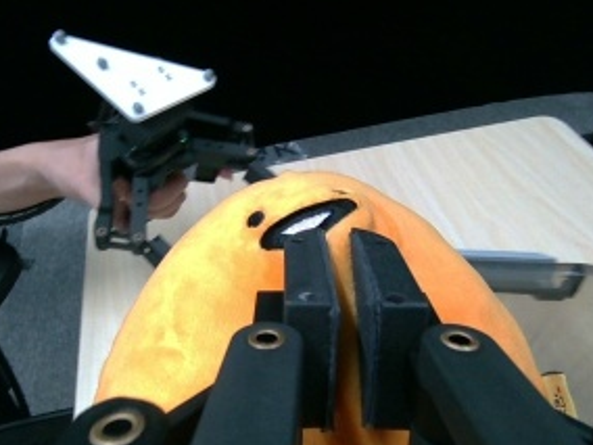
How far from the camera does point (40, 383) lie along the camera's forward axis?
1.06 metres

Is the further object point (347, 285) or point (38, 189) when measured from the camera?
point (38, 189)

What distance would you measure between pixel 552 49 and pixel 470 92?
0.26 metres

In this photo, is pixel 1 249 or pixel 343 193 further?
pixel 1 249

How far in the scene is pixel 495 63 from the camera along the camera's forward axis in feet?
4.33

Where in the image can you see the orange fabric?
[203,285]

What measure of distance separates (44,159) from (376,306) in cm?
35.5

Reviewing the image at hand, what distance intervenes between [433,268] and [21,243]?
154.7 centimetres

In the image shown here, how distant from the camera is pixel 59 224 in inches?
56.24

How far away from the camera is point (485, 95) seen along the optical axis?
1.39 m

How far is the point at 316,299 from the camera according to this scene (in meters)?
0.08

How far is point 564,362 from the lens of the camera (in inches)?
12.49

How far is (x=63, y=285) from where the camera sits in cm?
126.5

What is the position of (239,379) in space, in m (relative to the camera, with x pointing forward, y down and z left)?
(0.061, 0.021, 0.008)

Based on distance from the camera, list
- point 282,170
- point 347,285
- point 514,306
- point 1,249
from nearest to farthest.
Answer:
point 347,285 < point 514,306 < point 1,249 < point 282,170

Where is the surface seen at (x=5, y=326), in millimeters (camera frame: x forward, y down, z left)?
(1179, 278, 775)

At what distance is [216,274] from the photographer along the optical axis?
0.343 ft

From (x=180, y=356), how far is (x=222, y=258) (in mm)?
26
